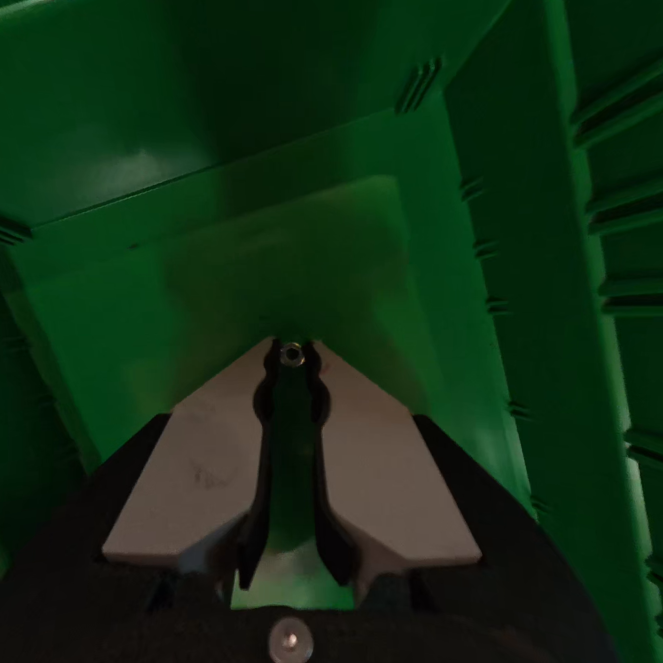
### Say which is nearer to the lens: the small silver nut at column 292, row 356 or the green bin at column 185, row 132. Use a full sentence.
When the small silver nut at column 292, row 356 and the green bin at column 185, row 132 are compared by distance to the camera, the closer is the green bin.

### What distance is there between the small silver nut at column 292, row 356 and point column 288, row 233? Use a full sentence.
The distance from the small silver nut at column 292, row 356 to point column 288, row 233 is 0.049 m.

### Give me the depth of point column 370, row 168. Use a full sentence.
The camera is separated from point column 370, row 168 by 0.158 m.

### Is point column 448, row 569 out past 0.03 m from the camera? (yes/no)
yes

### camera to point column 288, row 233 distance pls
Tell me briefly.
The depth of point column 288, row 233 is 0.154 m.

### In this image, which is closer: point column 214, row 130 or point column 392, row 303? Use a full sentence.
Between point column 214, row 130 and point column 392, row 303, the one more in the foreground is point column 214, row 130.

